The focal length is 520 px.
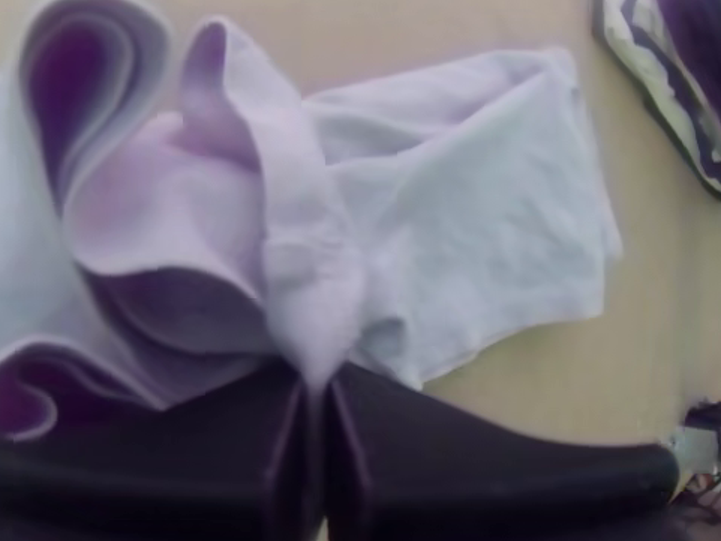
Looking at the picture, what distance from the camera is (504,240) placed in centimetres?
28.8

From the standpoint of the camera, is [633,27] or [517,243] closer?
[517,243]

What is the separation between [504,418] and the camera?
1.114 feet

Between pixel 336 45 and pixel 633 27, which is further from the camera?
pixel 633 27

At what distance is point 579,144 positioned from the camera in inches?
11.71

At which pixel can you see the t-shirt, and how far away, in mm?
(486,225), 283 mm

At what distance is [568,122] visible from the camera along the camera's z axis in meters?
0.293

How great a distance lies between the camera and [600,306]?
0.316 metres

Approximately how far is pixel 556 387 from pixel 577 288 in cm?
9.9

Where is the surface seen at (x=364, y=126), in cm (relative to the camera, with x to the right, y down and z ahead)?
(0.3, -7.2, 25.1)

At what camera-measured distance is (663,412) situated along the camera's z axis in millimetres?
473

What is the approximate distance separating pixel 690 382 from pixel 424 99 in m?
0.483

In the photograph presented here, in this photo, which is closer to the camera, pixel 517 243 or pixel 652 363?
pixel 517 243

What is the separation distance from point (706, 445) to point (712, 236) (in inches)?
9.93

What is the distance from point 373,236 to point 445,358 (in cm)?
8.4

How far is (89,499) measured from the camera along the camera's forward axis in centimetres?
3.7

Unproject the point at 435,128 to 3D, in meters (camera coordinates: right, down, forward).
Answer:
(0.041, -0.075, 0.267)

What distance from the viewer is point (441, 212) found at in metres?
0.270
